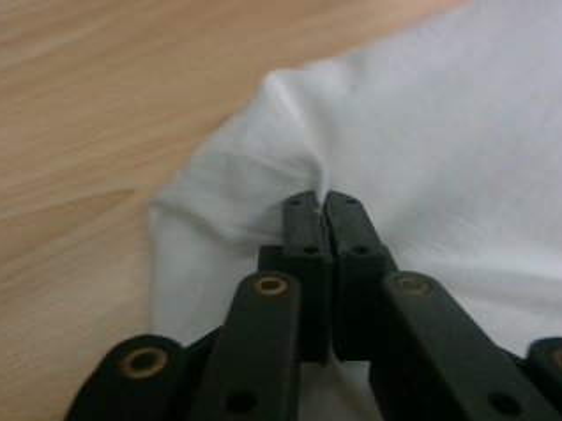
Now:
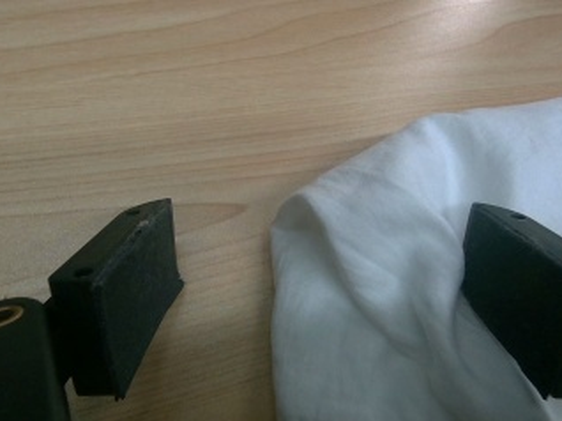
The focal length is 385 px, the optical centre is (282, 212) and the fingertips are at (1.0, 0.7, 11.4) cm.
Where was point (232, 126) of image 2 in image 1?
[118, 123]
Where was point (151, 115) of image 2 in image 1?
[46, 131]
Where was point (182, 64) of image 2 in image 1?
[69, 79]
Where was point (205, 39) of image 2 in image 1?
[88, 52]
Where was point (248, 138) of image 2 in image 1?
[132, 131]
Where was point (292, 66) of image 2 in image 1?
[168, 57]
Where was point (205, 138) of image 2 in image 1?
[95, 140]
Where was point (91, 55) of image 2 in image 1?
out of view
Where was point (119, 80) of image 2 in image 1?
[15, 107]
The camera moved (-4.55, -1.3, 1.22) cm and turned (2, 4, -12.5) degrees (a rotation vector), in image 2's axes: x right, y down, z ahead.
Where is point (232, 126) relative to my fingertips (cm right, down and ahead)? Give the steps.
Same point in image 1: (118, 123)
Lens distortion: small
Without the rotation = (118, 123) rotated by (-2, -4, 12.5) degrees = (110, 97)
Disparity in x = 110 − 232 = -122 px
Pixels from centre = 110 − 282 = -172 px
Depth = (focal length × move right − pixels from centre × move ahead) / disparity = (385 × (-4.55) − (-172) × 1.22) / (-122) = (-1751.75 − (-209.84)) / (-122) = -1541.91 / (-122) = 12.6 cm
Right of the camera = (x − centre x) × depth / focal length = (232 − 282) × 12.6 / 385 = -1.6 cm
Down from the camera = (y − centre y) × depth / focal length = (126 − 212) × 12.6 / 385 = -2.8 cm
Offset = (right, down, depth) − fingertips = (-1.6, -2.8, 12.6) − (1.0, 0.7, 11.4) = (-2.6, -3.5, 1.2) cm
Is that point where the fingertips would close? no
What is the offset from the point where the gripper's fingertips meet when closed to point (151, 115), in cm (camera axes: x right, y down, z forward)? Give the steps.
Same point in image 1: (46, 131)
Lens distortion: small
Without the rotation = (46, 131) rotated by (-2, -4, 12.5) degrees = (33, 88)
Disparity in x = 33 − 151 = -118 px
Pixels from centre = 33 − 282 = -249 px
Depth = (focal length × move right − pixels from centre × move ahead) / disparity = (385 × (-4.55) − (-249) × 1.22) / (-118) = (-1751.75 − (-303.78)) / (-118) = -1447.97 / (-118) = 12.3 cm
Right of the camera = (x − centre x) × depth / focal length = (151 − 282) × 12.3 / 385 = -4.2 cm
Down from the camera = (y − centre y) × depth / focal length = (115 − 212) × 12.3 / 385 = -3.1 cm
Offset = (right, down, depth) − fingertips = (-4.2, -3.1, 12.3) − (1.0, 0.7, 11.4) = (-5.2, -3.8, 0.9) cm
Is that point where the fingertips would close? no
